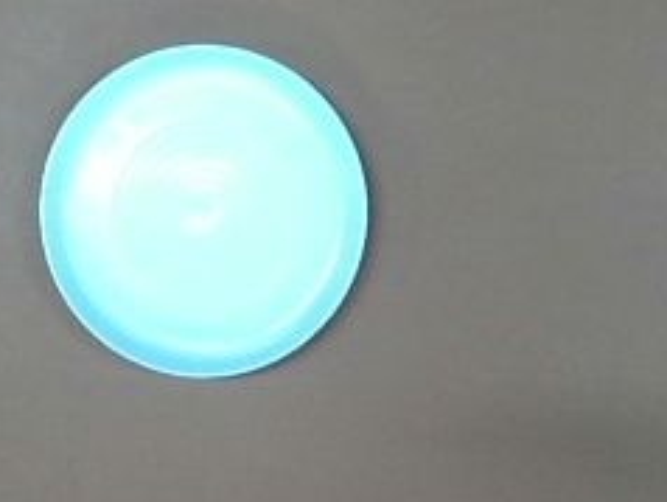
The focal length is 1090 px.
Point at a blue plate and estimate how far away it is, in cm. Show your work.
Location: (203, 200)
Opposite edges: (203, 46), (203, 377)
Apparent span = 377 - 46 = 331 px
Physical span ≈ 18.5 cm
Depth = focal length × physical span / apparent span = 1090 × 18.5 / 331 = 60.9 cm
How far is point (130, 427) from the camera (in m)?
0.649
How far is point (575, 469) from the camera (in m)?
0.639
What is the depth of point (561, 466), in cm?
64.0
